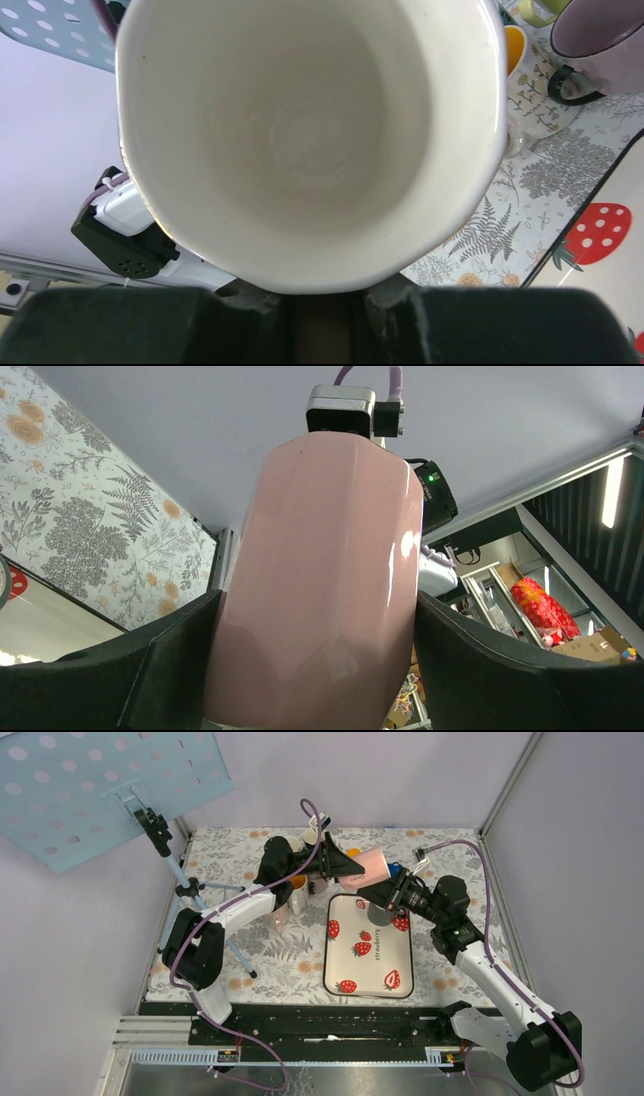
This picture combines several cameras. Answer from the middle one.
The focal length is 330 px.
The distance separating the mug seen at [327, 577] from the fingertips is 4.5cm.
